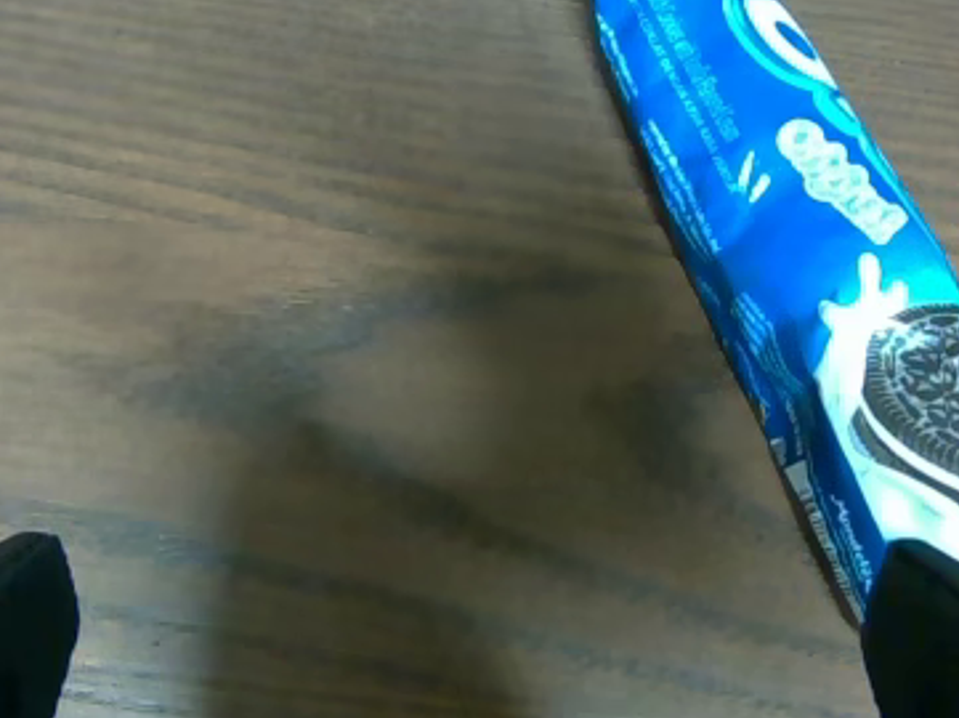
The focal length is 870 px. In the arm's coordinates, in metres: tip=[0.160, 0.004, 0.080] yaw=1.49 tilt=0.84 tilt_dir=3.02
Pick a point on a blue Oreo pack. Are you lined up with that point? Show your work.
Blue Oreo pack: at (819, 272)
Where the gripper would land if lowered straight down: (437, 604)
Offset right in the image ≈ 0.073 m
Offset up in the image ≈ 0.061 m
Image right, in the arm's axes = (cos(yaw), sin(yaw)) = (cos(1.49), sin(1.49)) = (0.081, 0.997)
Image up, in the arm's axes = (-sin(yaw), cos(yaw)) = (-0.997, 0.081)
Move = offset right · image right + offset up · image up = 0.073 · (0.081, 0.997) + 0.061 · (-0.997, 0.081) = (-0.055, 0.078) m
New position = tip + move = (0.160, 0.004) + (-0.055, 0.078) = (0.105, 0.082) m
Length of the move = √((-0.055)² + 0.078²) = 0.095 m
Lined up (within 0.02 m)? 0.095 ≥ 0.02, so no
